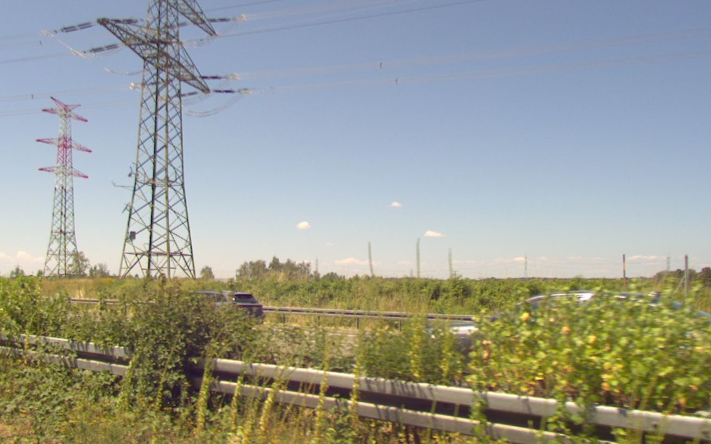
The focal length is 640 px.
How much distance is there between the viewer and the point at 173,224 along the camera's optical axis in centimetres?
6421

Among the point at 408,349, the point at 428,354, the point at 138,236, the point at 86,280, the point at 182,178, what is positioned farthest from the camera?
the point at 182,178

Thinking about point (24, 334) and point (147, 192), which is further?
point (147, 192)

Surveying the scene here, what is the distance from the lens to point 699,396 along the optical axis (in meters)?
3.55

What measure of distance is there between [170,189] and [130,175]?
4848mm

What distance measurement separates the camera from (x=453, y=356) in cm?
442

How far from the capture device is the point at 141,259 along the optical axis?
6291cm

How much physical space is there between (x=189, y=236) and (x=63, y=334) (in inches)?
2456

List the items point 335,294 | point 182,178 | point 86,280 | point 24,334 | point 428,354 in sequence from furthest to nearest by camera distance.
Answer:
point 182,178, point 86,280, point 335,294, point 24,334, point 428,354

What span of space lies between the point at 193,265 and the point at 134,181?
10.8 metres

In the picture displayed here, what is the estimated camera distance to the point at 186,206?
67830mm

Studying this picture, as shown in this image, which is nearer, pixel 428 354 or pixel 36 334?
pixel 428 354

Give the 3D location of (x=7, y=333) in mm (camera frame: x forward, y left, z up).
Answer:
(7015, 4109, -1272)

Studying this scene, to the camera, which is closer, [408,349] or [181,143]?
[408,349]

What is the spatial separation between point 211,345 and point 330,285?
17684mm

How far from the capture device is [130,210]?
211ft

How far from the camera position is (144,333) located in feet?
22.5

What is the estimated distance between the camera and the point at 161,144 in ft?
213

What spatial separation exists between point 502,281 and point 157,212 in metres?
43.5

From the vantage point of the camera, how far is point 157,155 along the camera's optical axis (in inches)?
2550

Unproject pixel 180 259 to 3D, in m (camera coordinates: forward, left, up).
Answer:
(65.05, 18.32, -3.75)

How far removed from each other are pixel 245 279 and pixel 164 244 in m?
29.0

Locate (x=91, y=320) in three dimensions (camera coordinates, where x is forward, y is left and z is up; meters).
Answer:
(7.12, 3.10, -1.12)
